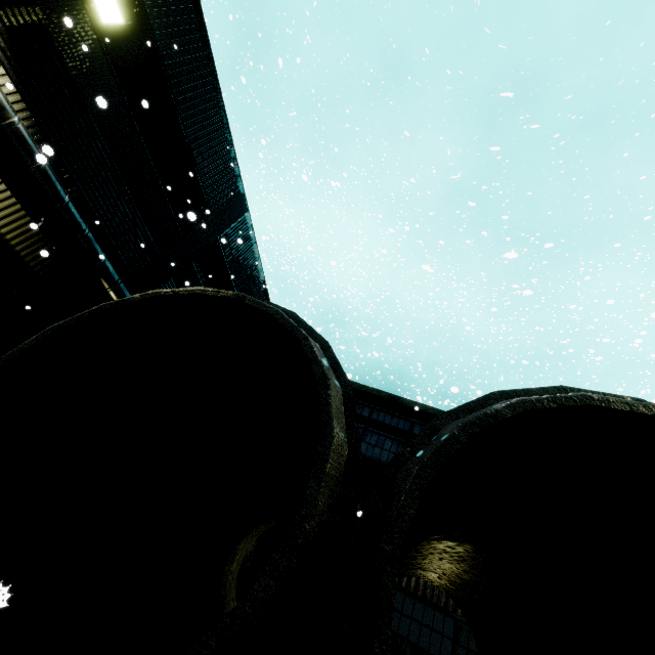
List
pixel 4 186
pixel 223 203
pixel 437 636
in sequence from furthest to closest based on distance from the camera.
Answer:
1. pixel 223 203
2. pixel 4 186
3. pixel 437 636

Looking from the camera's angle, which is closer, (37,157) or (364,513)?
(364,513)

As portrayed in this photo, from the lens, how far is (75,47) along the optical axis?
334 inches

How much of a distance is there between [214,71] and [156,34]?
8.11 ft

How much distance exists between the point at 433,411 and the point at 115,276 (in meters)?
9.94

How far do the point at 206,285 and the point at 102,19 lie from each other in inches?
370

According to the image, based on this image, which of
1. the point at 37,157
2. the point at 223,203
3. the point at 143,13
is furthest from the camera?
the point at 223,203

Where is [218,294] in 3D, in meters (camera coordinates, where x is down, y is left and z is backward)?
(-0.20, 0.67, -2.02)

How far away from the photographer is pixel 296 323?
6.46 feet

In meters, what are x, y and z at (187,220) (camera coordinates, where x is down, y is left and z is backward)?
(-4.42, 5.78, -13.55)

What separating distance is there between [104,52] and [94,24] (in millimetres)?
586

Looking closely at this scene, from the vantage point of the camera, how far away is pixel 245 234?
17.2 meters

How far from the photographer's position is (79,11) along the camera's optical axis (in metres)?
8.36

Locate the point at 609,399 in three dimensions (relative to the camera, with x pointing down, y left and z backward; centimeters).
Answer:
(31, -121, -141)

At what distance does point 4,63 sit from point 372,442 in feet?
41.0

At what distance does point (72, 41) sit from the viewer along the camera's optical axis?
8383mm

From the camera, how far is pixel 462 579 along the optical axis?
14.0 feet

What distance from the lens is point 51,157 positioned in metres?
8.62

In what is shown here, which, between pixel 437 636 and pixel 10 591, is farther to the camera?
pixel 437 636

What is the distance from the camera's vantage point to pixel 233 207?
15.5m

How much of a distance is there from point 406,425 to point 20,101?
12.6 metres

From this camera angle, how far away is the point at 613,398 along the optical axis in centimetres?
141

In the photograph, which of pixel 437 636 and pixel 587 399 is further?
pixel 437 636
